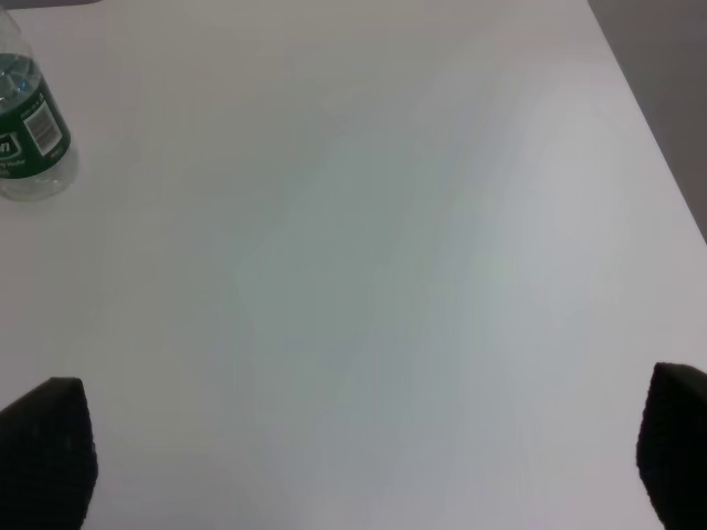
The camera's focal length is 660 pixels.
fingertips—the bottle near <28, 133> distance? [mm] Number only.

343

